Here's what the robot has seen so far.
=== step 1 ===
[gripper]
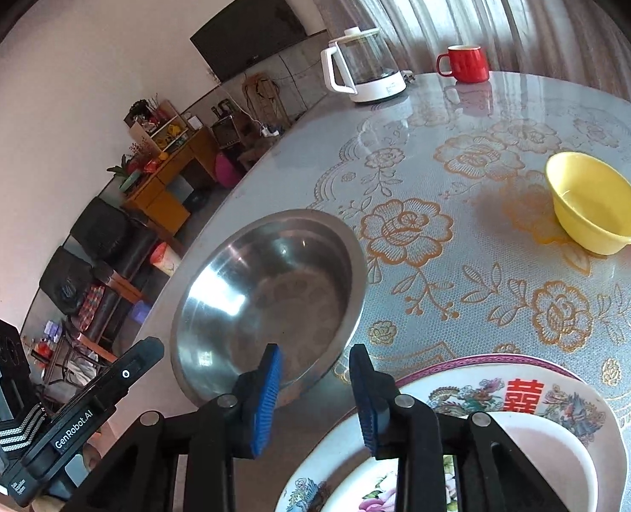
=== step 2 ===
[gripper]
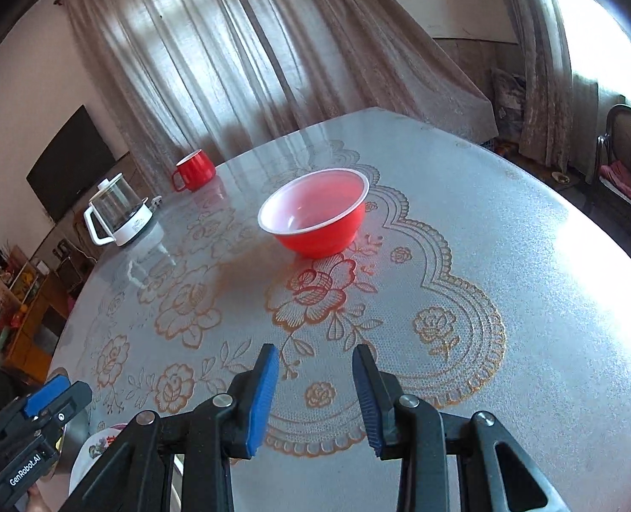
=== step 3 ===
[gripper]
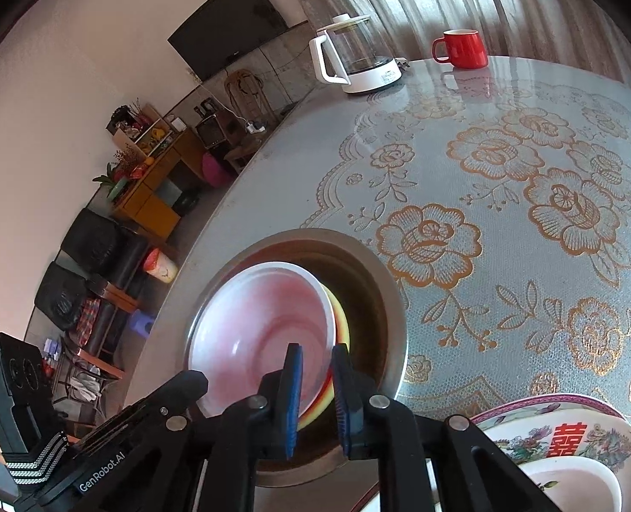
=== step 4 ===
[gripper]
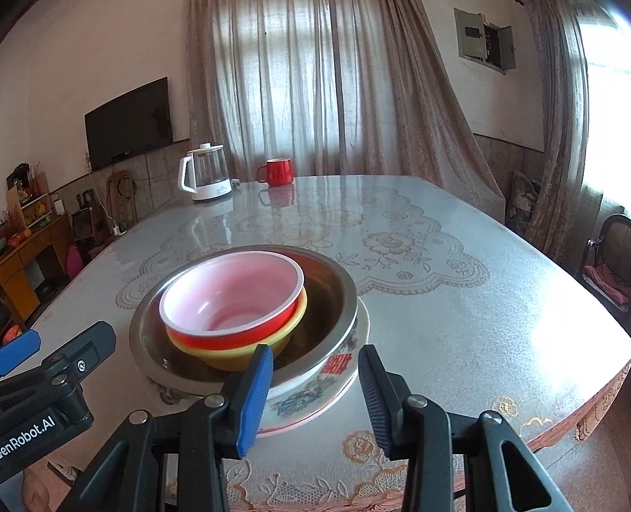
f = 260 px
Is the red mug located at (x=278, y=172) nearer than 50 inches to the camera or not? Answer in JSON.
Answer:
{"answer": true}
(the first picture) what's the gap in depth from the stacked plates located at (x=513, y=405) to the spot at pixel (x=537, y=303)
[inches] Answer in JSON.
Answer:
{"answer_in": 2.1}
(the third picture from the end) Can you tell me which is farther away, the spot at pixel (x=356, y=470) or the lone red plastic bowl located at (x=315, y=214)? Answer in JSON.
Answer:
{"answer": "lone red plastic bowl located at (x=315, y=214)"}
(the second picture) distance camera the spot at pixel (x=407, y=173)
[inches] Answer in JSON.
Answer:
{"answer_in": 13.2}
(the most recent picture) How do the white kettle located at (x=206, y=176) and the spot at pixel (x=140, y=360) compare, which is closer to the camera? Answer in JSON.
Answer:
{"answer": "spot at pixel (x=140, y=360)"}
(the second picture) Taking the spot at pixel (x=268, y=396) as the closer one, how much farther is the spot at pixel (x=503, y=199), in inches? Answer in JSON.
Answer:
{"answer_in": 6.2}
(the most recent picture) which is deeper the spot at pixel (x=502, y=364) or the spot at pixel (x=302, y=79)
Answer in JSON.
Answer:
{"answer": "spot at pixel (x=302, y=79)"}
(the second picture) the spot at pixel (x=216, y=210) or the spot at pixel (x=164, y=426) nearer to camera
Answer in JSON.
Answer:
{"answer": "spot at pixel (x=164, y=426)"}
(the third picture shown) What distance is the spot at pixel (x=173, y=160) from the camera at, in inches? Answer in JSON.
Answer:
{"answer_in": 90.9}
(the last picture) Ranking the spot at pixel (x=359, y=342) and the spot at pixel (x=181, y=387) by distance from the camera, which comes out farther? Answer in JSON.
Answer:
{"answer": "spot at pixel (x=359, y=342)"}
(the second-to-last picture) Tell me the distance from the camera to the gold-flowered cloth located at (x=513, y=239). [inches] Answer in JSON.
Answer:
{"answer_in": 6.5}
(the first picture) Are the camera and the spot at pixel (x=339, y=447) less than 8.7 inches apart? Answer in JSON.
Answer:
{"answer": true}
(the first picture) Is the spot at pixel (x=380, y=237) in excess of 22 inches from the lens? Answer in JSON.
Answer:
{"answer": false}
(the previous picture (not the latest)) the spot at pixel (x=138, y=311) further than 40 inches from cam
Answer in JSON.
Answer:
{"answer": true}
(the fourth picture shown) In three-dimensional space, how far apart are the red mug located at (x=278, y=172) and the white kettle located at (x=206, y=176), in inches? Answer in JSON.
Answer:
{"answer_in": 9.1}
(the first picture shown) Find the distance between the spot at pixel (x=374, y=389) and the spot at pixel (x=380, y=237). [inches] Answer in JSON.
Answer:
{"answer_in": 6.9}
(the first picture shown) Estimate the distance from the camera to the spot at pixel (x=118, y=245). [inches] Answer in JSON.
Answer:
{"answer_in": 81.0}
